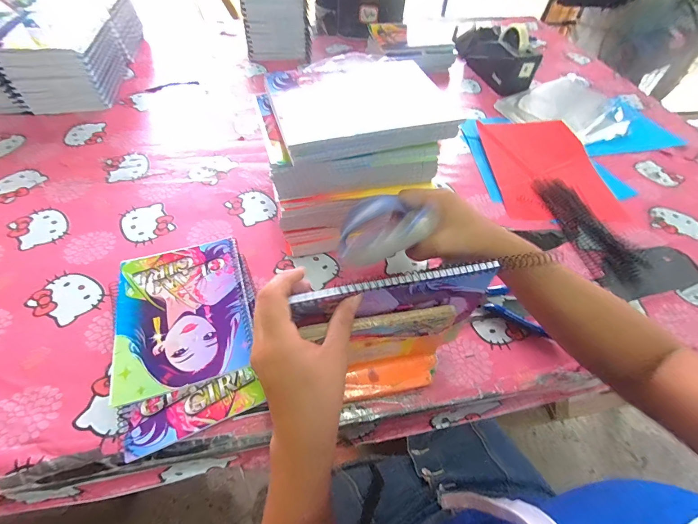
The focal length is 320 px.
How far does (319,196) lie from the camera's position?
1.299ft

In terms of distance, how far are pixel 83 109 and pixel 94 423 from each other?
0.681 m

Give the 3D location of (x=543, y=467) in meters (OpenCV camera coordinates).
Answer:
(0.681, 0.720, 1.130)

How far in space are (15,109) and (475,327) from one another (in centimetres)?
97.7

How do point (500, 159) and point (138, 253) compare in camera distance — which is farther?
point (500, 159)

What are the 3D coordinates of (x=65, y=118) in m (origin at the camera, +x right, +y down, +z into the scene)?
(-0.595, -0.301, 0.677)

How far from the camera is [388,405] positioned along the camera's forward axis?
0.364m

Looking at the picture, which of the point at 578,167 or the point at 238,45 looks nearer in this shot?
the point at 578,167

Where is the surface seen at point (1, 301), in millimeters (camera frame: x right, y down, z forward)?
(-455, 52, 422)

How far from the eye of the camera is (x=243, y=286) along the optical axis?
1.393ft

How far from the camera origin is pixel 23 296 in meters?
0.428

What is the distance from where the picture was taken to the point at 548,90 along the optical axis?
2.639 ft

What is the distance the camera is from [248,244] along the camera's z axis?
50.0 cm

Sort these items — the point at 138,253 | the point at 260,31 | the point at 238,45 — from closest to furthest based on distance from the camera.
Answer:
the point at 138,253, the point at 260,31, the point at 238,45

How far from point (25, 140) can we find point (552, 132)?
1.068m

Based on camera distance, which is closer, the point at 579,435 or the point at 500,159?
the point at 500,159

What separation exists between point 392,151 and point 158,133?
1.788ft

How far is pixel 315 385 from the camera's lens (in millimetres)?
225

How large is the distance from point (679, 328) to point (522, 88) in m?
0.627

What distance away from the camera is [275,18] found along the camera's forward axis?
2.630ft

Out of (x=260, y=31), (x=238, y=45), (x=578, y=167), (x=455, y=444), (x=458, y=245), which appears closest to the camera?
(x=458, y=245)

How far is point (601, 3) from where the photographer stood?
64.20 inches

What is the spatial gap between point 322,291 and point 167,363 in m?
0.216
